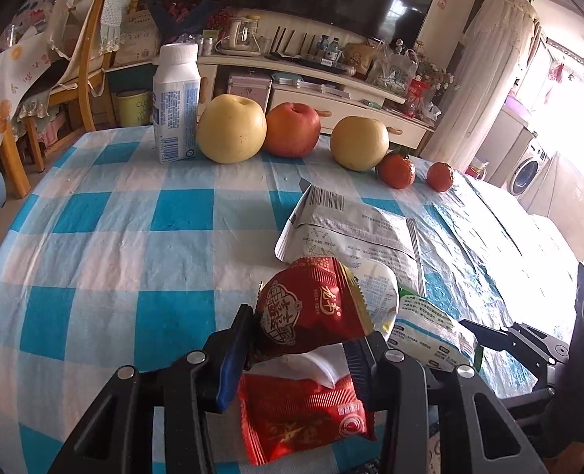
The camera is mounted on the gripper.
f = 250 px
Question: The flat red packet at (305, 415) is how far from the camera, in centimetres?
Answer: 10.3 centimeters

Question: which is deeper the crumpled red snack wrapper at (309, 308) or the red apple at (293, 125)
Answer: The red apple

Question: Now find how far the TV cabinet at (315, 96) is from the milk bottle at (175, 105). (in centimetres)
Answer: 120.0 centimeters

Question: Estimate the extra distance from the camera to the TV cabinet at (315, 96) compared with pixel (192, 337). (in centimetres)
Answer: 105.5 centimeters

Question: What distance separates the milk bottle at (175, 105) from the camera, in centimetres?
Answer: 20.4 centimeters

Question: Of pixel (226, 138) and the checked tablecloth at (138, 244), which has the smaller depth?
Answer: The checked tablecloth at (138, 244)

